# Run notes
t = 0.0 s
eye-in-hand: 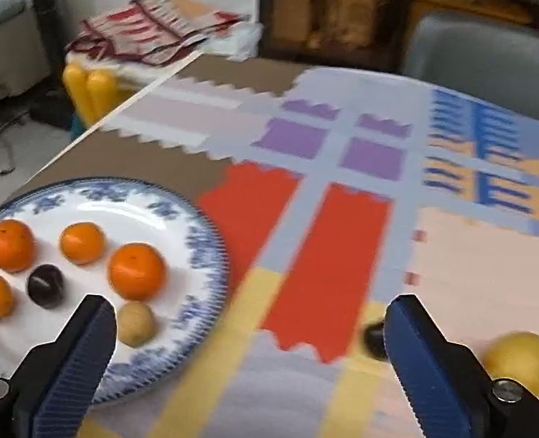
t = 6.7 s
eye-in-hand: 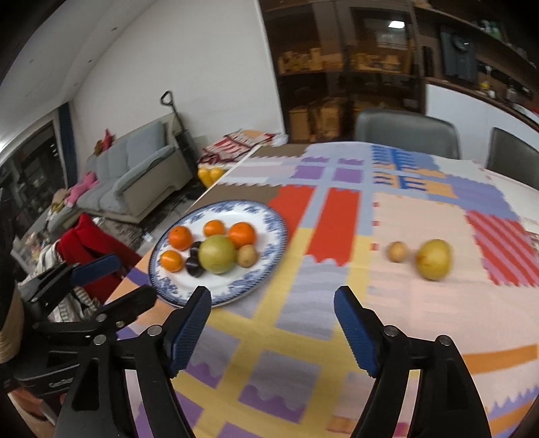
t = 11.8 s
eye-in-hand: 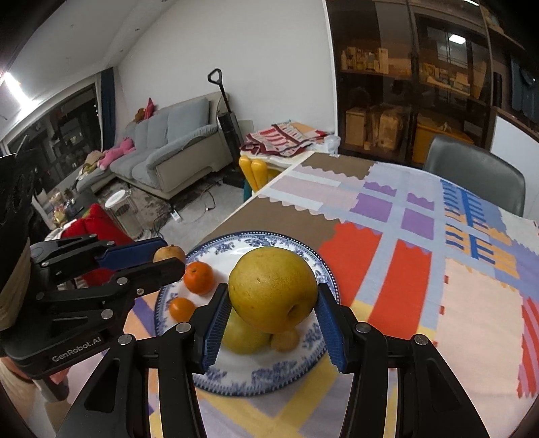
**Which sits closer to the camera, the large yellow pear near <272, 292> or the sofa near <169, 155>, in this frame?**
The large yellow pear.

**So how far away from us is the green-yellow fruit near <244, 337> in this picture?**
0.162 m.

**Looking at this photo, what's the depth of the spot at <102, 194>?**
2.575 m.

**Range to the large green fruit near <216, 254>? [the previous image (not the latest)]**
0.240 m.

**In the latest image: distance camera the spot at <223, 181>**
2.010 m.

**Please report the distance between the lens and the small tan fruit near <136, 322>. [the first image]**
0.256 m.

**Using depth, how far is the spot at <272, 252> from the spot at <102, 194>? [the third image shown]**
3.835 m.

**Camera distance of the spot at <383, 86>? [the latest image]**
0.771 m.

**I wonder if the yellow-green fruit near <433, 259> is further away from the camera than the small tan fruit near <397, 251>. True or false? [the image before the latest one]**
False.

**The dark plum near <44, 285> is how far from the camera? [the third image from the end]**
0.268 m.

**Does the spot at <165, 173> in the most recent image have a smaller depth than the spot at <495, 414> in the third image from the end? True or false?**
False.

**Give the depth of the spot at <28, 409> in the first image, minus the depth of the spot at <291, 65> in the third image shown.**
-1.080 m.

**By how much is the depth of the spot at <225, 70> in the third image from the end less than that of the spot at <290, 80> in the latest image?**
0.652 m.

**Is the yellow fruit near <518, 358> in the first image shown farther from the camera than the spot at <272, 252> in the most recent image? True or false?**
True.

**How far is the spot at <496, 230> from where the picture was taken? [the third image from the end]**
0.368 m.

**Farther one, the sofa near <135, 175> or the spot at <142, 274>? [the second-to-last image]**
The sofa near <135, 175>.

